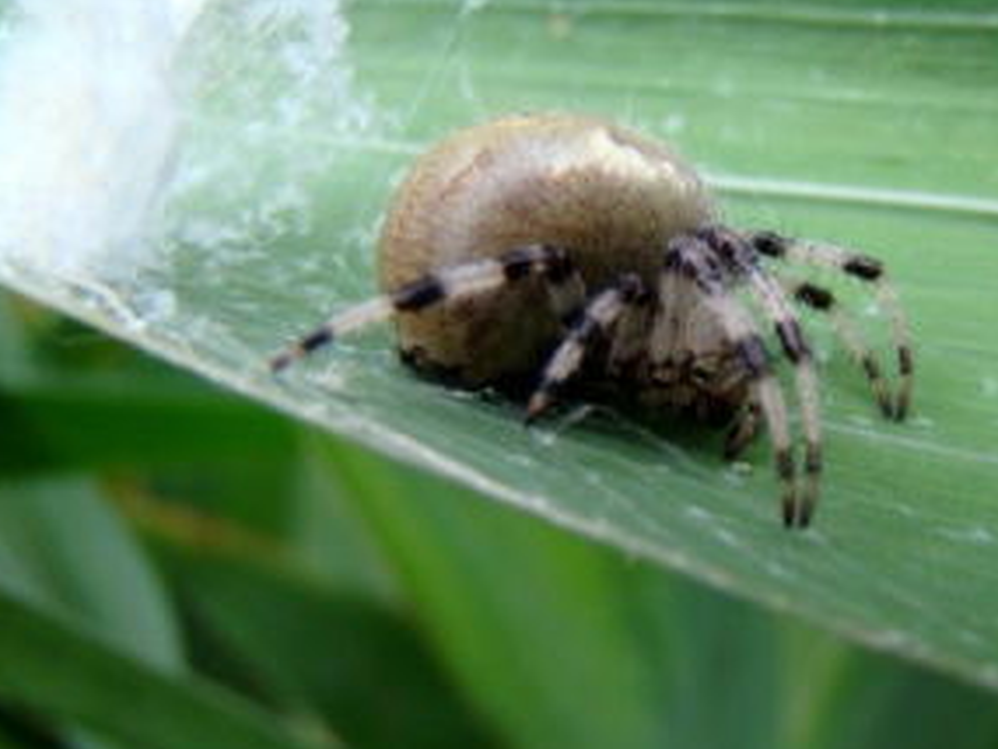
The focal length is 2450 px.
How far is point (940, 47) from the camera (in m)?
0.097
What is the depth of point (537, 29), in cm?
10.1
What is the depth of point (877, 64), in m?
0.097
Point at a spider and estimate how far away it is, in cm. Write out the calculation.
Location: (611, 288)
Edge pixels: (386, 218), (905, 379)
Apparent size = √((905 - 386)² + (379 - 218)²) = 543 px
Real size ≈ 2.2 cm
Depth = focal length · real size / apparent size = 2450 · 2.2 / 543 = 9.9 cm
